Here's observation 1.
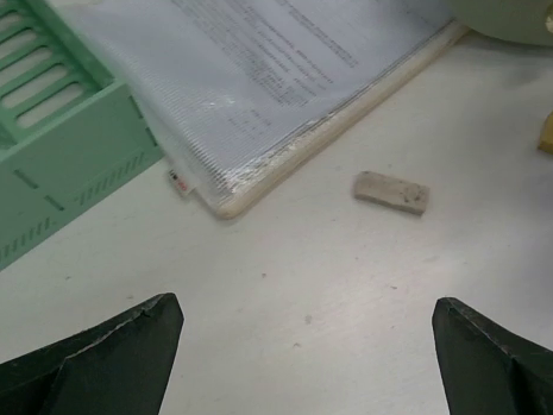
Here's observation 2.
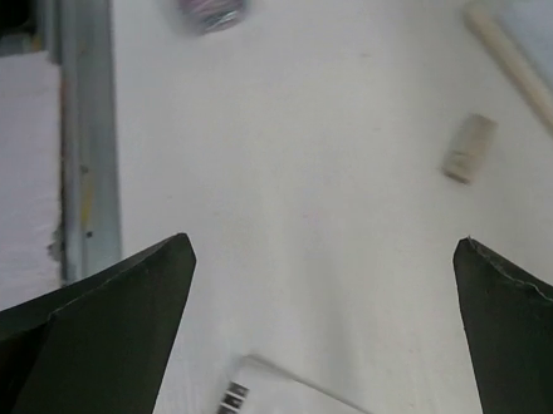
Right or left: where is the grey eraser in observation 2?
Right

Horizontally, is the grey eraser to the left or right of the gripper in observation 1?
Right

